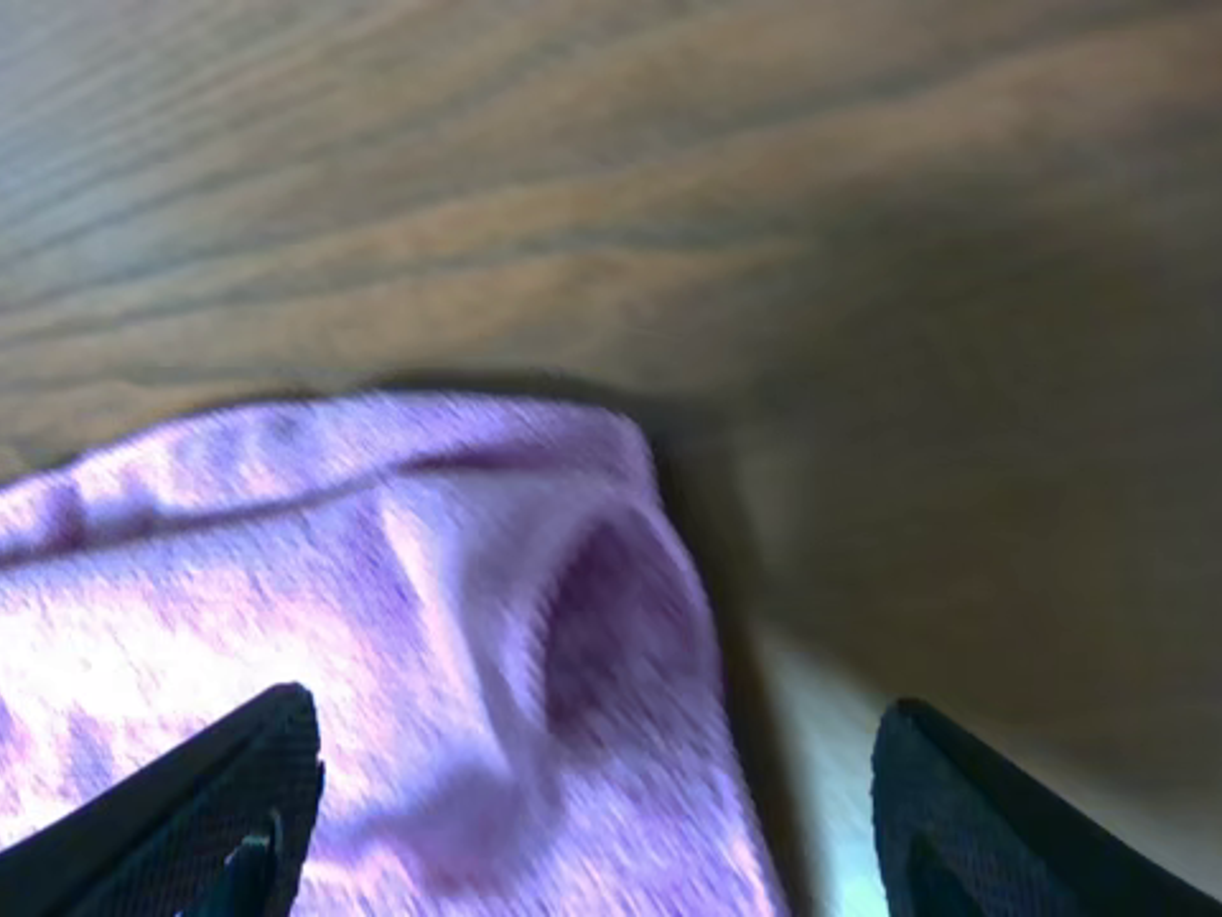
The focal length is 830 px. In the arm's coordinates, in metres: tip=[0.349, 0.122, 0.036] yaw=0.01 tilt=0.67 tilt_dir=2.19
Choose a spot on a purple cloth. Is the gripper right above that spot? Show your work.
Purple cloth: at (406, 551)
Going straight down, the gripper lands at: (699, 699)
Offset right in the image ≈ -0.046 m
Offset up in the image ≈ 0.022 m
Image right, in the arm's axes = (cos(yaw), sin(yaw)) = (cos(0.01), sin(0.01)) = (1.000, 0.010)
Image up, in the arm's axes = (-sin(yaw), cos(yaw)) = (-0.010, 1.000)
Move = offset right × image right + offset up × image up = -0.046 × (1.000, 0.010) + 0.022 × (-0.010, 1.000) = (-0.046, 0.022) m
Target = tip + move = (0.349, 0.122) + (-0.046, 0.022) = (0.303, 0.144) m
Distance to move = √((-0.046)² + 0.022²) = 0.051 m
Lined up (within 0.02 m)? 0.051 ≥ 0.02, so no
